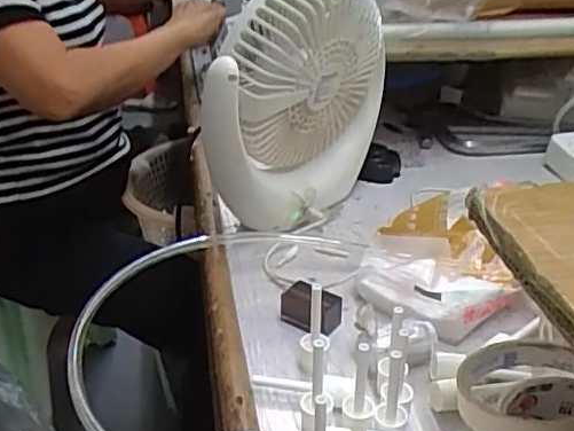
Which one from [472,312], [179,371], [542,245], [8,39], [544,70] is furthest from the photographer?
[179,371]

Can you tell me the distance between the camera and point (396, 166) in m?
0.697

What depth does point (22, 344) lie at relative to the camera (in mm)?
1032

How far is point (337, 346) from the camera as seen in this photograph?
18.19 inches

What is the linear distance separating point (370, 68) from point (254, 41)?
0.137m

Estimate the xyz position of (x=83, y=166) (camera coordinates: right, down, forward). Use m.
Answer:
(-0.290, -0.069, 0.951)

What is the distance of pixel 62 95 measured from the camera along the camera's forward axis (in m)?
0.721

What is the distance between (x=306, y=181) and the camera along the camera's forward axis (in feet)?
1.936

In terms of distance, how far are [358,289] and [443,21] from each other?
32.0 centimetres

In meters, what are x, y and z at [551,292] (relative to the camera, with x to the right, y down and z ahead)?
(0.110, 0.032, 0.277)

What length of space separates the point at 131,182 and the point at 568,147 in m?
0.624

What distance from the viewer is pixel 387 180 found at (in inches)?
27.11

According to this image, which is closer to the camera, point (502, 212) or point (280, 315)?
point (502, 212)

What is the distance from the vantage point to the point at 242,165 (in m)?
0.531

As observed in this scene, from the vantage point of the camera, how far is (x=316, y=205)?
0.595 m

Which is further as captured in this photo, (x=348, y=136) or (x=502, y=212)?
(x=348, y=136)

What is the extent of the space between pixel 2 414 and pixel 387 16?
0.632m

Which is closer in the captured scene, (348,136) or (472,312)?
(472,312)

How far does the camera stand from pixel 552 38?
27.36 inches

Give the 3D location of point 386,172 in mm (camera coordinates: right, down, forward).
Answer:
(102, -44, 685)

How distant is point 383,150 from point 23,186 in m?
0.487

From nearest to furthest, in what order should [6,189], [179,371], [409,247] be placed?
[409,247] → [6,189] → [179,371]

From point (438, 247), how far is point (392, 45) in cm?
23.1
